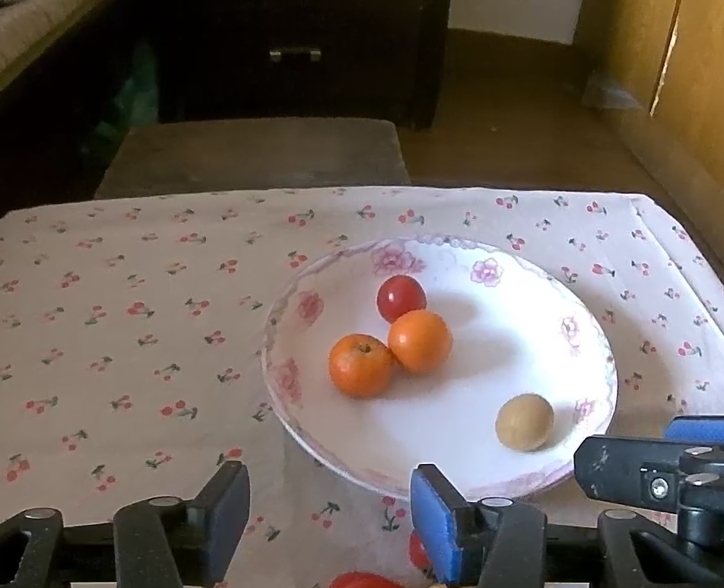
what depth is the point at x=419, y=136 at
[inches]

43.1 in.

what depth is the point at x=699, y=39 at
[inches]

33.5 in.

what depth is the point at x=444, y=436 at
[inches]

10.8 in.

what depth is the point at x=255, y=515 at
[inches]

9.5 in.

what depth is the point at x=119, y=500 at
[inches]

9.4 in.

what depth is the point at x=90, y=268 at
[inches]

14.3 in.

